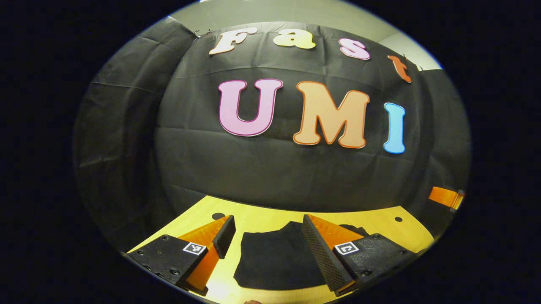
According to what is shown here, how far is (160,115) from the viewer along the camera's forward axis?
0.619m

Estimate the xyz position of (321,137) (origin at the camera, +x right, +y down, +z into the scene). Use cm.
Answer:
(22.0, -7.5, 53.7)

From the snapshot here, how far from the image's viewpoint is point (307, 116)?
0.533 meters

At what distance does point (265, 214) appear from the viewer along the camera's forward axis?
493 mm

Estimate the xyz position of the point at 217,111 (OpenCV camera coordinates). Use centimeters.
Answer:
(-26.1, -23.4, 59.0)

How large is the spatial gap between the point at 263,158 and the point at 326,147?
0.283 meters

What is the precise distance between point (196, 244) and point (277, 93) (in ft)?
2.031

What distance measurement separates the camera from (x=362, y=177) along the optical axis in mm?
530

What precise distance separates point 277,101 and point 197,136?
442 millimetres

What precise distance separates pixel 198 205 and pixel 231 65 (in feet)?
2.685

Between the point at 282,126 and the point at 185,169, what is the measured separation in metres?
0.578

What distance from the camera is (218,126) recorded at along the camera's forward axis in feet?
1.956

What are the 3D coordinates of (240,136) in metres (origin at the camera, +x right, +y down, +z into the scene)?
(-0.133, -0.085, 0.587)

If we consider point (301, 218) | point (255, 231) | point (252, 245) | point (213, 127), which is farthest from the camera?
point (213, 127)

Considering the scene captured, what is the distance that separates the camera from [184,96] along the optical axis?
606mm

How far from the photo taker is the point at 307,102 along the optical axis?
1.728 ft

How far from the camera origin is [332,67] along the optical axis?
49.8 centimetres

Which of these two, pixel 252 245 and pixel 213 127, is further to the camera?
pixel 213 127

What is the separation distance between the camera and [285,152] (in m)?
0.569

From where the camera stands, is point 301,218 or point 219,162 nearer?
point 301,218

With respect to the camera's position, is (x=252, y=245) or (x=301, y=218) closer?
(x=252, y=245)

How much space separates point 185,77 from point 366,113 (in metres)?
1.069

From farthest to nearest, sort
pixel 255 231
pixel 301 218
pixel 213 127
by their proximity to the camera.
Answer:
pixel 213 127
pixel 301 218
pixel 255 231
